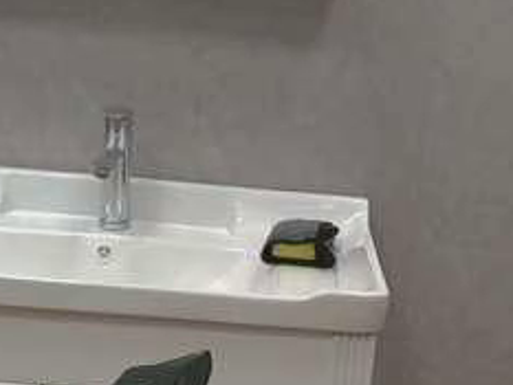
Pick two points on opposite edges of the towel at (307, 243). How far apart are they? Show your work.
Physical span ≈ 9.7 cm
Edge pixels: (266, 240), (334, 246)
Span in pixels = √((334 − 266)² + (246 − 240)²) = 68 px
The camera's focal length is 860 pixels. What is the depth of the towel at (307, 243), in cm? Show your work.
Distance = focal length × physical span ÷ span in pixels = 860 × 9.7 ÷ 68 = 122.7 cm
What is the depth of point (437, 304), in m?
1.48
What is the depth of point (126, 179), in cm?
133.5
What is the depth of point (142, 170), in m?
1.41
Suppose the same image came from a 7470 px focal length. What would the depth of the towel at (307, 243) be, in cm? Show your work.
Distance = focal length × physical span ÷ span in pixels = 7470 × 9.7 ÷ 68 = 1065.6 cm
